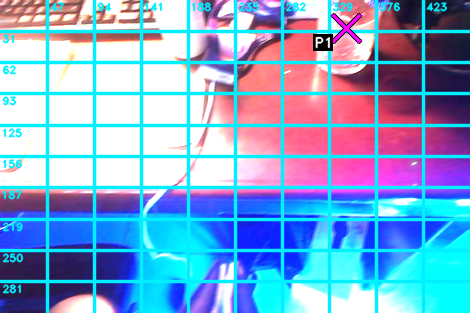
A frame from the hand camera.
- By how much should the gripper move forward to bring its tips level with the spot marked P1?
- 14.9 inches
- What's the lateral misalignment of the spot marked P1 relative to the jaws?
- 4.2 inches to the right
